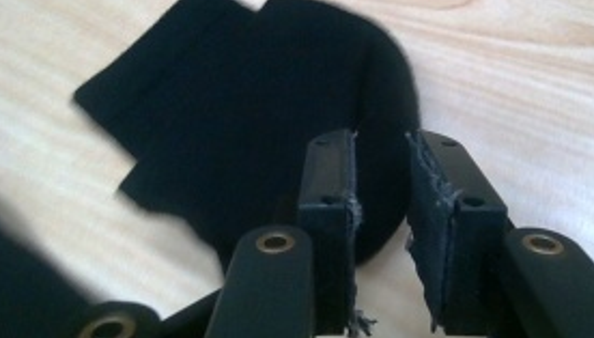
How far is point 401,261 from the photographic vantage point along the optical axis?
13.7 centimetres

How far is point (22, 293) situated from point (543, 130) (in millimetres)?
177

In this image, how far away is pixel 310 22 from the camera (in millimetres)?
177

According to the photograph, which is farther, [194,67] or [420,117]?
[194,67]

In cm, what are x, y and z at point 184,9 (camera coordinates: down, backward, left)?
(-6.5, -19.2, 4.5)

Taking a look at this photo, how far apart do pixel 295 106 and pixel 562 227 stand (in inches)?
3.77

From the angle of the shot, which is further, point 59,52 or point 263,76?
point 59,52

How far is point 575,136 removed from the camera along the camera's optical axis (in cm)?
14.3

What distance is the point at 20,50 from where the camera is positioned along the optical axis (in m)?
0.204

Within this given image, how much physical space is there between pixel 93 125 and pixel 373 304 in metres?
0.121

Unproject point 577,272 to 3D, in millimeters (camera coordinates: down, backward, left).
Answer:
(14, -61, -38)

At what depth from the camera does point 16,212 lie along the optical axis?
0.173 m

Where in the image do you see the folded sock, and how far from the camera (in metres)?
(255, 128), 0.169 metres

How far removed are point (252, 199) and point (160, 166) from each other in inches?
1.44

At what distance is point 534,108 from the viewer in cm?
15.0

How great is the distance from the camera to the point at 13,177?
0.587ft

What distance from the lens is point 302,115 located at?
0.552ft

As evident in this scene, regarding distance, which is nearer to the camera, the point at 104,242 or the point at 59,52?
the point at 104,242
